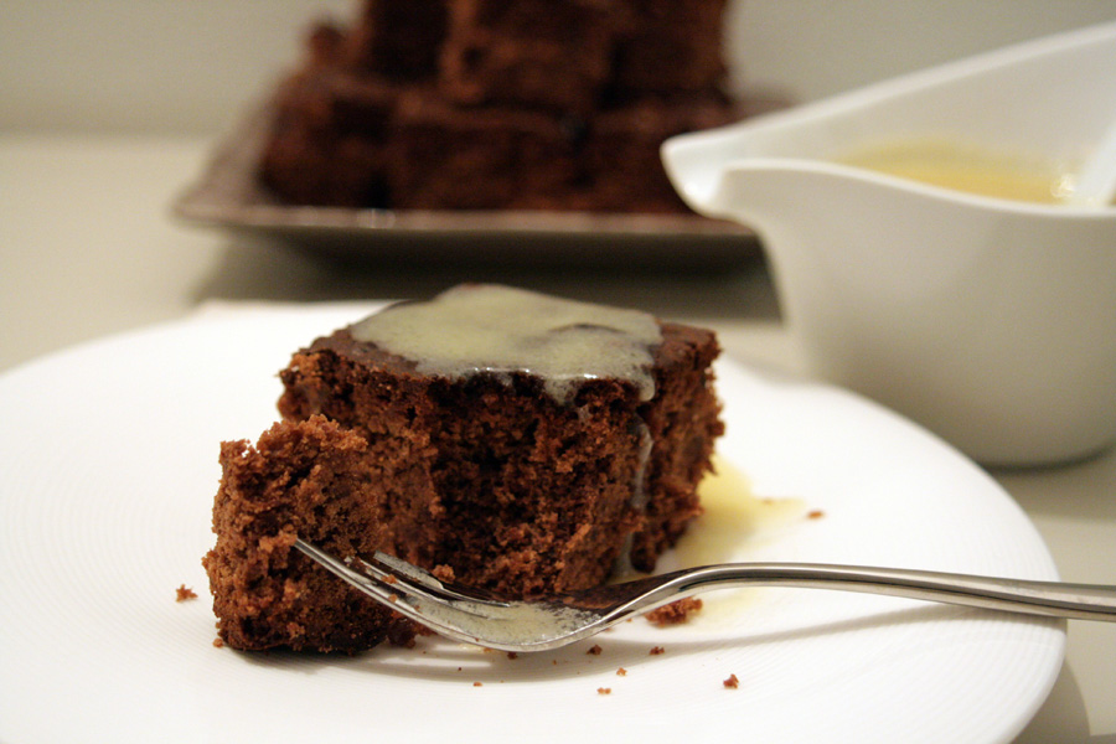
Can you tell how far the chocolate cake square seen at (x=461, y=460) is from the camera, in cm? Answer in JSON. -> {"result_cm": 22.2}
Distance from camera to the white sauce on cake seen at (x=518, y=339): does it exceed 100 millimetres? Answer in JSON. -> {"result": true}
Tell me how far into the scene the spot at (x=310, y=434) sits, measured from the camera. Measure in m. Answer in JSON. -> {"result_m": 0.200}
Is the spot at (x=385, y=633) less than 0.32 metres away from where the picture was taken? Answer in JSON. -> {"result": true}
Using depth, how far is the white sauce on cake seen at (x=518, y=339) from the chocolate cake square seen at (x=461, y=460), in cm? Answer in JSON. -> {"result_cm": 2.1}
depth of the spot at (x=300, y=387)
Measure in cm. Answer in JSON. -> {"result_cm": 22.8}
